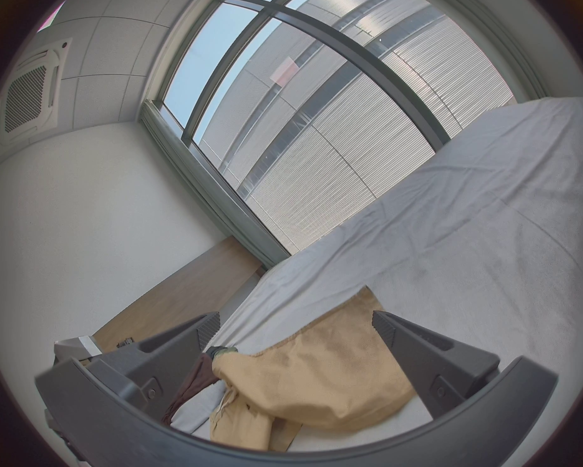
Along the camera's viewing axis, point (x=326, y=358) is 25 cm out.
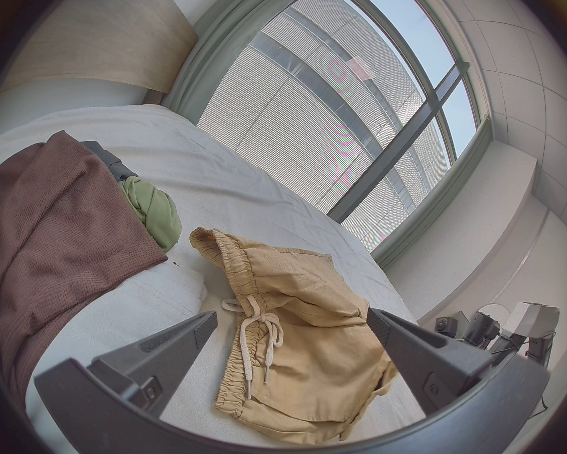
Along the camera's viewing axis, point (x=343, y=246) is 86 cm out.
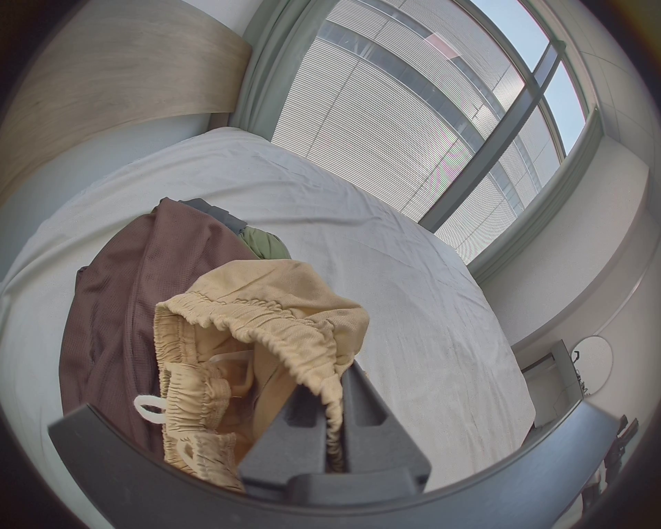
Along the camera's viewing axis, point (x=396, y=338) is 36 cm out.
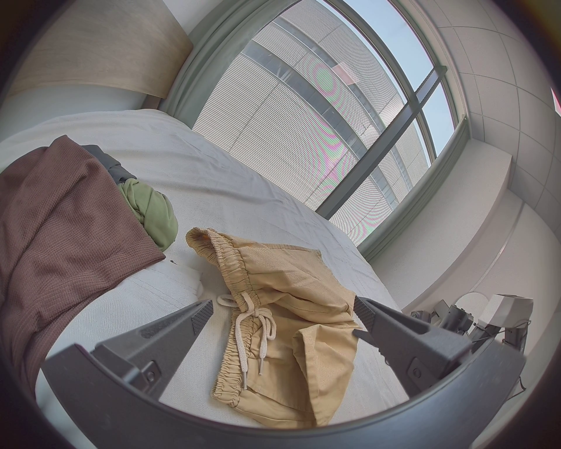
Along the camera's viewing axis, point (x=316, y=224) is 95 cm out.
